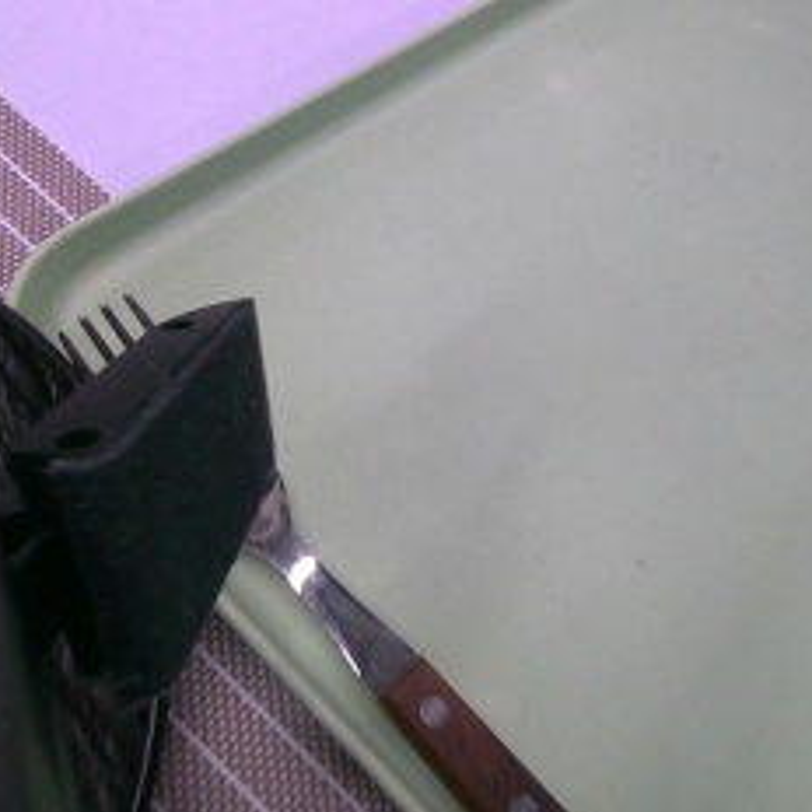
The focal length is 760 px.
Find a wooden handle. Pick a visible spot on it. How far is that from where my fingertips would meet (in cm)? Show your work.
Where the fingertips would meet: pixel (537, 387), depth ≈ 10.8 cm
Wooden handle: pixel (505, 796), depth ≈ 15.8 cm
Ahead = object depth - fingertip depth = 15.8 - 10.8 = 5.0 cm
Right of the fingertips ≈ -0.4 cm
Down from the fingertips ≈ 8.3 cm
Straight-line distance = √(ahead² + right² + down²) = √(5.0² + (-0.4)² + 8.3²) = 9.7 cm
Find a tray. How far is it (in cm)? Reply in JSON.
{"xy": [561, 239], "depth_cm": 22.6}
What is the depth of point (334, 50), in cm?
24.7
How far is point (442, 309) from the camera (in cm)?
20.8
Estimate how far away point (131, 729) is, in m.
0.14
